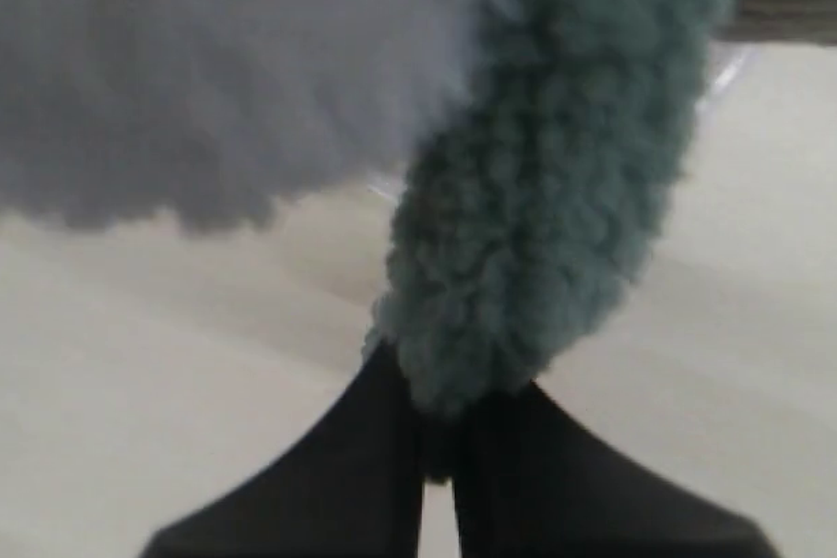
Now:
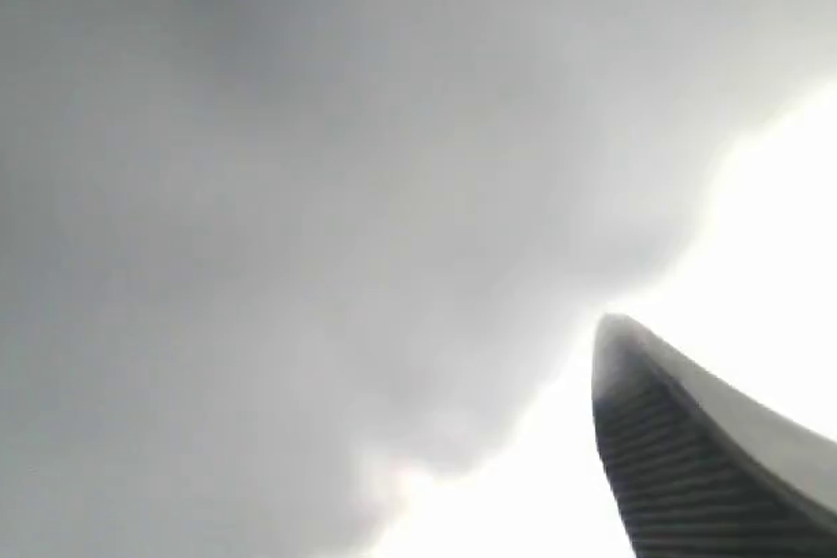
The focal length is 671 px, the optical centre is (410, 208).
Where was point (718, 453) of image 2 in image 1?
on the gripper
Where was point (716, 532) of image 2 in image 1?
on the gripper
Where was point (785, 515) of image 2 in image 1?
on the gripper
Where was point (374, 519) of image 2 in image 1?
out of view
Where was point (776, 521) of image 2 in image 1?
on the gripper
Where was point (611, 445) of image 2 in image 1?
on the gripper
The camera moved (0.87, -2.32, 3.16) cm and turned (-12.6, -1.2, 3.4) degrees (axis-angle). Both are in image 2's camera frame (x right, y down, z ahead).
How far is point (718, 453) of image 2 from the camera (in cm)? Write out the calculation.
Match in image 1: it moves with the camera, so can't triangulate
Estimated depth ~ 7.3 cm
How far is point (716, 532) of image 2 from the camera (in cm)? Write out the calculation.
Match in image 1: it moves with the camera, so can't triangulate
Estimated depth ~ 7.4 cm
